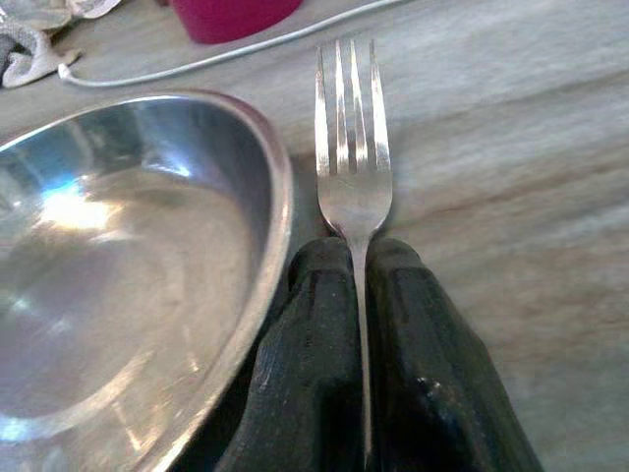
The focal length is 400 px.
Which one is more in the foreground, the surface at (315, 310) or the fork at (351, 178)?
The closer one is the surface at (315, 310).

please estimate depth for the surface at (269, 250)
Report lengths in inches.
The surface at (269, 250) sits about 3.5 in away.

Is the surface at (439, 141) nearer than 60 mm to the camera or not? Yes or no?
no

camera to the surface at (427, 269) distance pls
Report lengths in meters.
Approximately 0.077 m.

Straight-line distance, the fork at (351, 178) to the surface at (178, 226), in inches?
Somewhere around 2.6 in.

